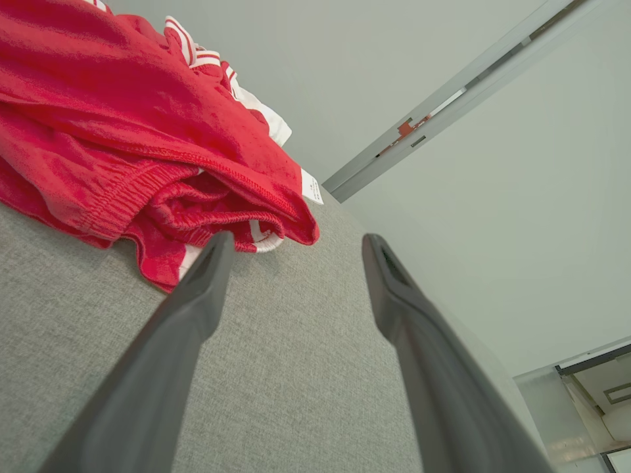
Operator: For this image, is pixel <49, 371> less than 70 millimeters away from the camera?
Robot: No
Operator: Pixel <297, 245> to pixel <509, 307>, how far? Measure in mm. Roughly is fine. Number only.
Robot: 945
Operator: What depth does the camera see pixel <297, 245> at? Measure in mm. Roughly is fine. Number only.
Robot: 310
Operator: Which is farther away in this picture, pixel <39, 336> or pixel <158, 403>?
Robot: pixel <39, 336>
